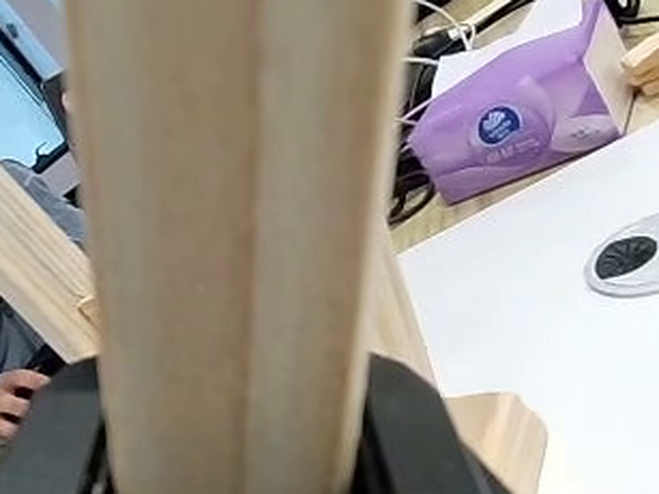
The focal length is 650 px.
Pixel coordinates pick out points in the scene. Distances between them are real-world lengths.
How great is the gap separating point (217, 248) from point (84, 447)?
0.092 ft

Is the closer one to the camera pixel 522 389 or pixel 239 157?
pixel 239 157

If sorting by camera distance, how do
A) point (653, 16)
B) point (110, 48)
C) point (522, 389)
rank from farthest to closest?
point (653, 16) > point (522, 389) > point (110, 48)

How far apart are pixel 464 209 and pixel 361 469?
0.444 m

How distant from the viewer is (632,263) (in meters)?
0.324

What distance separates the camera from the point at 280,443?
0.063 m

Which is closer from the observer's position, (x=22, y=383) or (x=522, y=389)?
(x=522, y=389)

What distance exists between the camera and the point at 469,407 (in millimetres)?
261

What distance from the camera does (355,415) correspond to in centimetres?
6.5

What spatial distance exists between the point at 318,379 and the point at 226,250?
1.6 centimetres

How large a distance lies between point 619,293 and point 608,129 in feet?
0.573

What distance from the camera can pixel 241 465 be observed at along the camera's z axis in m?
0.063

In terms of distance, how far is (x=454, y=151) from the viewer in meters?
0.493

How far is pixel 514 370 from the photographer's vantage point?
31.0 cm

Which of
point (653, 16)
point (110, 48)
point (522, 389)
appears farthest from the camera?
point (653, 16)

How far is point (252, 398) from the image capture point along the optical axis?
0.061 metres

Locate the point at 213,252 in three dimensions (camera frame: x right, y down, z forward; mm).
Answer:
(-10, 0, 56)

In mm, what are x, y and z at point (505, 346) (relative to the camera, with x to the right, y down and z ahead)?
(84, 49, 326)

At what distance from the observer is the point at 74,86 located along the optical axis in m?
0.050

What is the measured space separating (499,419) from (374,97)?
8.64 inches

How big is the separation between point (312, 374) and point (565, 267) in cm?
31.4

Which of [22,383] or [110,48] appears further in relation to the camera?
[22,383]

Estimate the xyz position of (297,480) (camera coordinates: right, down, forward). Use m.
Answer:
(-0.003, 0.024, 0.065)
